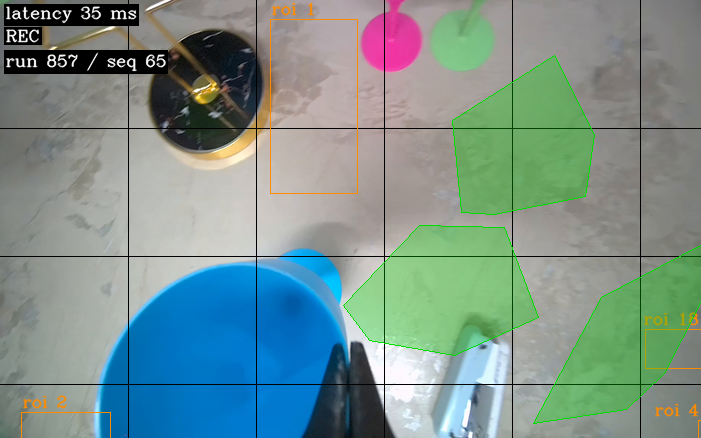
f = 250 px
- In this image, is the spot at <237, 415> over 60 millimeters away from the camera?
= Yep
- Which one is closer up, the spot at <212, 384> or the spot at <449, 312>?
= spot at <212, 384>
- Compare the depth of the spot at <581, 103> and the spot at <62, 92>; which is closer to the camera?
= spot at <581, 103>
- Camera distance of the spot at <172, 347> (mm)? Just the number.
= 102
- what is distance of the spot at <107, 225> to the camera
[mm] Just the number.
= 321
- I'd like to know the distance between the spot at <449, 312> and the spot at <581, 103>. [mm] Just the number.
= 266
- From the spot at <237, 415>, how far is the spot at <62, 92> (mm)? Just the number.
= 498
